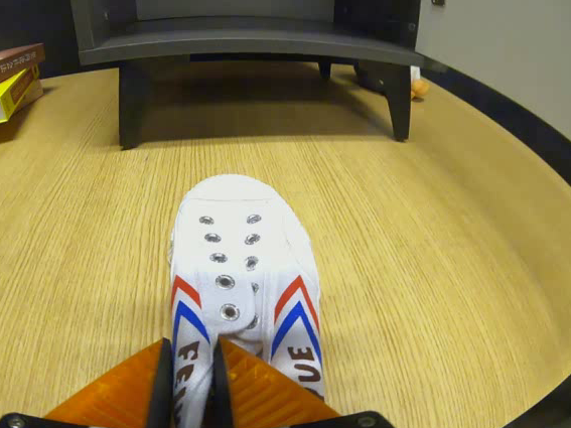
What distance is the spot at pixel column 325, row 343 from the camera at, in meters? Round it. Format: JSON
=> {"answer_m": 0.18}
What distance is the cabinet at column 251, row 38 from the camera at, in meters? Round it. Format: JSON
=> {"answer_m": 0.24}
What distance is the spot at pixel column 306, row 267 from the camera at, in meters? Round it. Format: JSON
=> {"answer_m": 0.17}
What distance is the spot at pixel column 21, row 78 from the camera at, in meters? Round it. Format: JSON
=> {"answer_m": 0.31}
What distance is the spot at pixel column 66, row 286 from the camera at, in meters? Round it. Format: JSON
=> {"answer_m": 0.17}
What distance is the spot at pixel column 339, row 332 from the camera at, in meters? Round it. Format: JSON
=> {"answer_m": 0.18}
